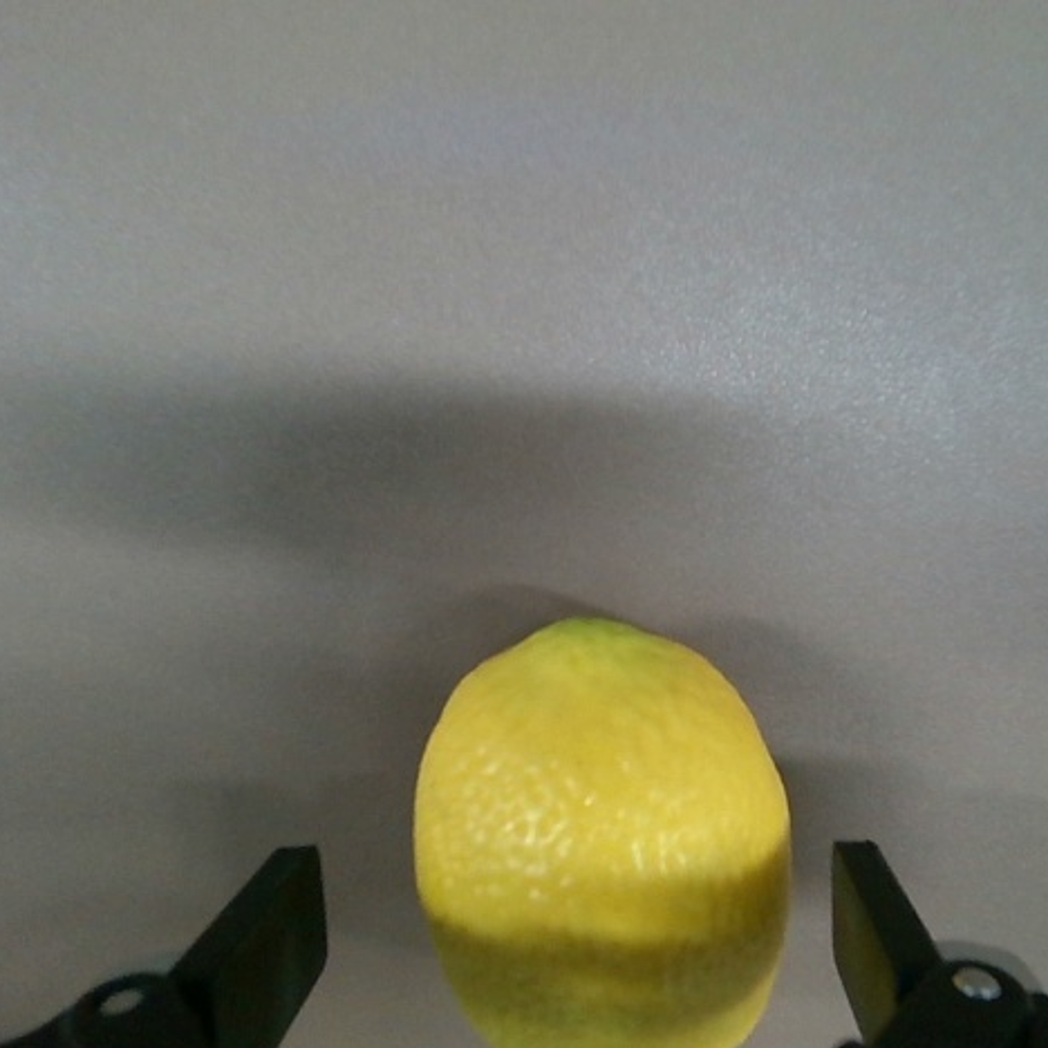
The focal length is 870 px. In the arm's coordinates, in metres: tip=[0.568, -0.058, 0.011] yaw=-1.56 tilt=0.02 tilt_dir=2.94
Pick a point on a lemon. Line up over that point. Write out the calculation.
Lemon: at (599, 834)
Going straight down, the gripper lands at: (579, 856)
Gap right in the picture ≈ 0.005 m
Gap up in the picture ≈ 0.025 m
Picture right, in the arm's axes = (cos(yaw), sin(yaw)) = (cos(-1.56), sin(-1.56)) = (0.011, -1.000)
Picture up, in the arm's axes = (-sin(yaw), cos(yaw)) = (1.000, 0.011)
Move = gap right × picture right + gap up × picture up = 0.005 × (0.011, -1.000) + 0.025 × (1.000, 0.011) = (0.025, -0.005) m
New position = tip + move = (0.568, -0.058) + (0.025, -0.005) = (0.593, -0.063) m
Length of the move = √(0.025² + (-0.005)²) = 0.025 m
Lined up already (within 0.02 m)? 0.025 ≥ 0.02, so no
